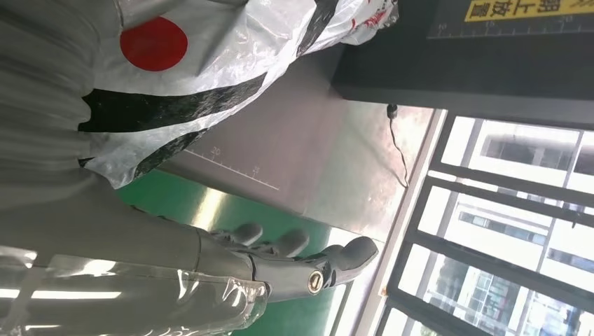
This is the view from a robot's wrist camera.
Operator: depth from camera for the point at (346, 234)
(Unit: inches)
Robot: It's about 20.4 inches away.
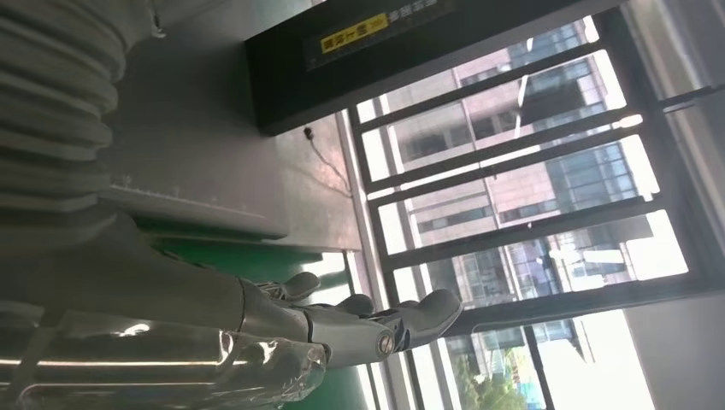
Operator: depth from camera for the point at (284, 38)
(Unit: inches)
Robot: It's about 19.8 inches away.
